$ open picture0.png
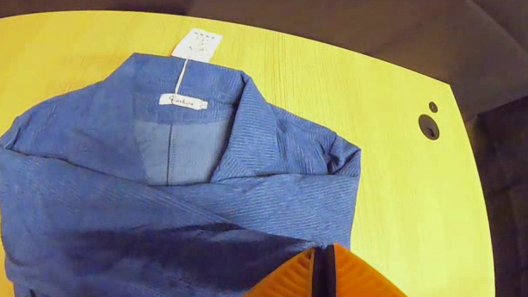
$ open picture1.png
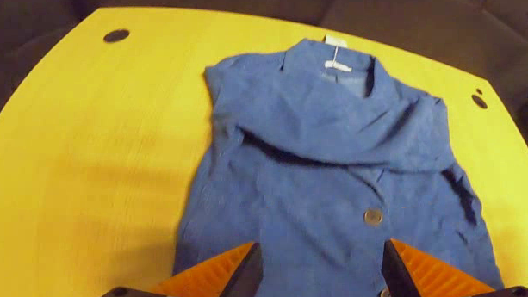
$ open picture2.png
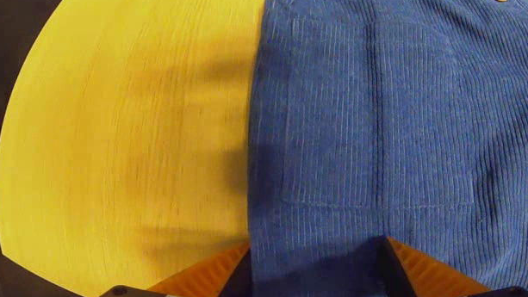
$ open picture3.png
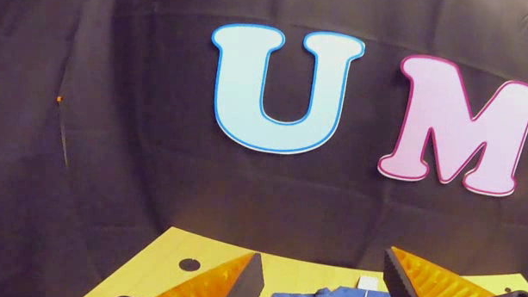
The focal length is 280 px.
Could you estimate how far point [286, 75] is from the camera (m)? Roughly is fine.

0.60

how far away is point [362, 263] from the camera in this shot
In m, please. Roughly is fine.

0.68

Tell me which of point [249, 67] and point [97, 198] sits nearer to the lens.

point [249, 67]

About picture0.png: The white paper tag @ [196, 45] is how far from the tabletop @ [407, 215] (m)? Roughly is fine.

0.41

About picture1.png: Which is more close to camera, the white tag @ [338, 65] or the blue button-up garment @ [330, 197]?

blue button-up garment

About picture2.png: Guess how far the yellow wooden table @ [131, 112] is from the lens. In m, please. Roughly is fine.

0.20

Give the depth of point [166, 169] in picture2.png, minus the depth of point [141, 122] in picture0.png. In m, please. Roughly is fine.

-0.11

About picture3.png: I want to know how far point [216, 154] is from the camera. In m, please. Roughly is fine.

0.71

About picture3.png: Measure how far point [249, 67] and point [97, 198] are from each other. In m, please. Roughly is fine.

0.68

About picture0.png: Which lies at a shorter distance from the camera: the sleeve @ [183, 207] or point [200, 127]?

sleeve @ [183, 207]

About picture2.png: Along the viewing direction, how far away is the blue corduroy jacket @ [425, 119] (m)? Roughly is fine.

0.15

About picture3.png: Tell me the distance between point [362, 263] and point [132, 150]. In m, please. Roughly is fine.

0.79

